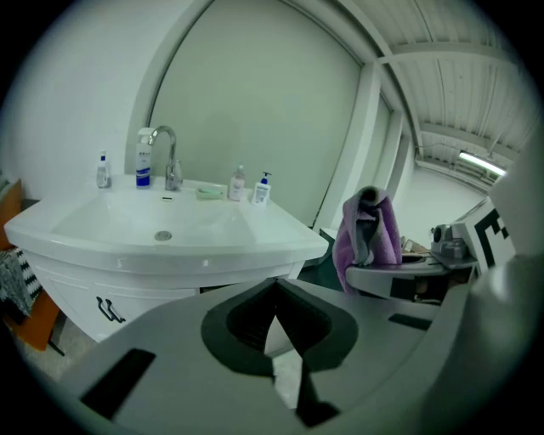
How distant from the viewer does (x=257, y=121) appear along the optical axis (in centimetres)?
71.5

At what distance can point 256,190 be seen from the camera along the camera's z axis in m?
0.590

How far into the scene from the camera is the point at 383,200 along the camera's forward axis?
11.4cm

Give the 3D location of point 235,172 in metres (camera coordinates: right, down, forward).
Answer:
(-0.173, -0.200, 0.567)

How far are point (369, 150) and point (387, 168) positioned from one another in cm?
50.8

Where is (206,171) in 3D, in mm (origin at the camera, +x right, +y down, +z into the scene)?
(-408, -277, 719)

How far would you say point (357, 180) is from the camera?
3.844 ft

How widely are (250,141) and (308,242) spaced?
2.415 ft

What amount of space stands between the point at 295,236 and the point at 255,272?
152mm

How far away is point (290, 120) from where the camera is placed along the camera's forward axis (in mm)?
799

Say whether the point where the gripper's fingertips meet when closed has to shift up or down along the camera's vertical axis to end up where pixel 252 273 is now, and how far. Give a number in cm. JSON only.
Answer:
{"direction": "down", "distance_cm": 10.3}

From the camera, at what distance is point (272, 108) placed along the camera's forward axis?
2.327ft

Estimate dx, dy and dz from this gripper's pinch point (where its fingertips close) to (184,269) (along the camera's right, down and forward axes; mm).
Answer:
(-164, 42, 81)

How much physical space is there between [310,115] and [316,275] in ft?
4.486

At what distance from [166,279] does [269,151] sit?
888 millimetres

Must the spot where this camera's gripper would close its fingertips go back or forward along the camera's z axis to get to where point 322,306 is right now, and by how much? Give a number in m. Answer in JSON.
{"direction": "back", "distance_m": 0.054}

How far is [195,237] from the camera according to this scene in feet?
1.316

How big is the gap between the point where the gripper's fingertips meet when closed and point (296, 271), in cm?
34.6

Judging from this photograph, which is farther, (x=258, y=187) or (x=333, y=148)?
(x=333, y=148)

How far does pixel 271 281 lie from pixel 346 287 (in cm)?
9.5

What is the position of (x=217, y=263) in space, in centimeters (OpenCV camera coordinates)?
(-10.3, 8.8, 21.7)

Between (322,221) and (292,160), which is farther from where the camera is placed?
(322,221)

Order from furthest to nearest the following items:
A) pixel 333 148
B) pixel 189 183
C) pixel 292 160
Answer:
pixel 333 148 → pixel 292 160 → pixel 189 183

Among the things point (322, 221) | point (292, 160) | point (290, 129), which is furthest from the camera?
point (322, 221)

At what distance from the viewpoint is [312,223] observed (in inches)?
56.06

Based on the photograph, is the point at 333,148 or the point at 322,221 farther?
the point at 322,221

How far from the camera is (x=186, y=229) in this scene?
416mm
